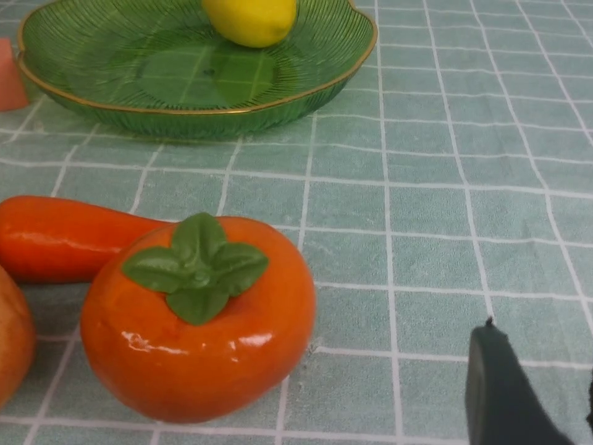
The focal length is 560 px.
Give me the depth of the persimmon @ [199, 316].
19.4cm

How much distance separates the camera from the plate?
43.8cm

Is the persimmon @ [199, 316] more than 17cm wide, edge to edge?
no

